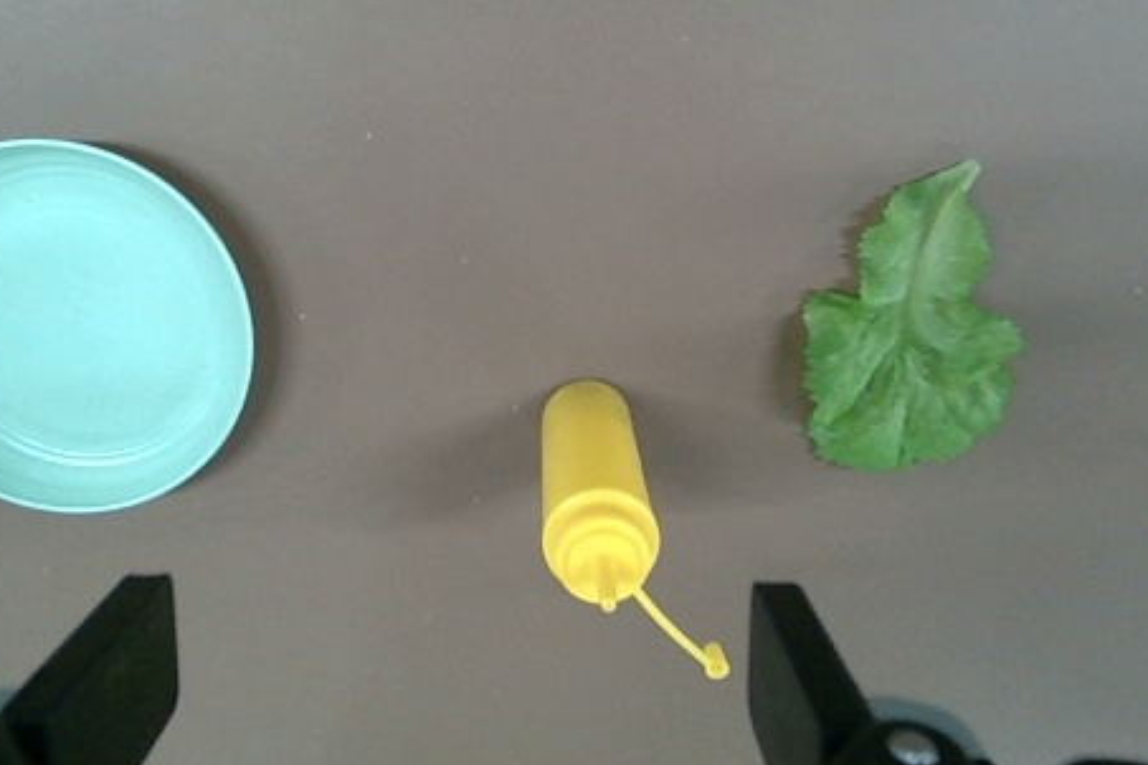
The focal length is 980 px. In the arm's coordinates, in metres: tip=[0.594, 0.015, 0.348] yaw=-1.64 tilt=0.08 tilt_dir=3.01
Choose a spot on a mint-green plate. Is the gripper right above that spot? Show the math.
Mint-green plate: at (54, 307)
Where the gripper would land: (510, 229)
Error right in the picture ≈ -0.240 m
Error up in the picture ≈ -0.038 m
Picture right, in the arm's axes = (cos(yaw), sin(yaw)) = (cos(-1.64), sin(-1.64)) = (-0.069, -0.998)
Picture up, in the arm's axes = (-sin(yaw), cos(yaw)) = (0.998, -0.069)
Move = error right · picture right + error up · picture up = -0.240 · (-0.069, -0.998) + (-0.038) · (0.998, -0.069) = (-0.021, 0.242) m
Target = tip + move = (0.594, 0.015) + (-0.021, 0.242) = (0.573, 0.257) m
Distance to move = √((-0.021)² + 0.242²) = 0.243 m
Lined up (within 0.02 m)? 0.243 ≥ 0.02, so no
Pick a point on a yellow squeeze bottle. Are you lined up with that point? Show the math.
Yellow squeeze bottle: at (599, 528)
Where the gripper would land: (510, 229)
Error right in the picture ≈ 0.035 m
Error up in the picture ≈ -0.091 m
Picture right, in the arm's axes = (cos(yaw), sin(yaw)) = (cos(-1.64), sin(-1.64)) = (-0.069, -0.998)
Picture up, in the arm's axes = (-sin(yaw), cos(yaw)) = (0.998, -0.069)
Move = error right · picture right + error up · picture up = 0.035 · (-0.069, -0.998) + (-0.091) · (0.998, -0.069) = (-0.093, -0.029) m
Target = tip + move = (0.594, 0.015) + (-0.093, -0.029) = (0.501, -0.014) m
Distance to move = √((-0.093)² + (-0.029)²) = 0.097 m
Lined up (within 0.02 m)? 0.097 ≥ 0.02, so no
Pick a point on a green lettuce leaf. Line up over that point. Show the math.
Green lettuce leaf: at (911, 381)
Where the gripper would land: (510, 229)
Error right in the picture ≈ 0.210 m
Error up in the picture ≈ -0.082 m
Picture right, in the arm's axes = (cos(yaw), sin(yaw)) = (cos(-1.64), sin(-1.64)) = (-0.069, -0.998)
Picture up, in the arm's axes = (-sin(yaw), cos(yaw)) = (0.998, -0.069)
Move = error right · picture right + error up · picture up = 0.210 · (-0.069, -0.998) + (-0.082) · (0.998, -0.069) = (-0.096, -0.204) m
Target = tip + move = (0.594, 0.015) + (-0.096, -0.204) = (0.498, -0.189) m
Distance to move = √((-0.096)² + (-0.204)²) = 0.225 m
Lined up before moving (within 0.02 m)? 0.225 ≥ 0.02, so no
